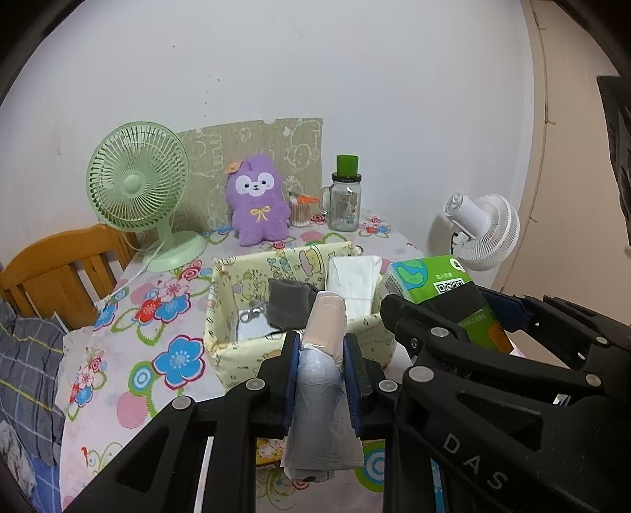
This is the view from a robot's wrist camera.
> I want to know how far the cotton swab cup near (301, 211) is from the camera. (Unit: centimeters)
60.3 cm
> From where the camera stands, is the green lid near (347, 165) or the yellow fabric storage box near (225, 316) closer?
the yellow fabric storage box
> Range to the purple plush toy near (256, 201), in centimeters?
51.5 cm
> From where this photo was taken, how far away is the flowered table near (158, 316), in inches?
13.8 in
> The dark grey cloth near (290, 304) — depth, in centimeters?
30.5 cm
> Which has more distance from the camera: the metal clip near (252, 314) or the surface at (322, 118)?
the surface at (322, 118)
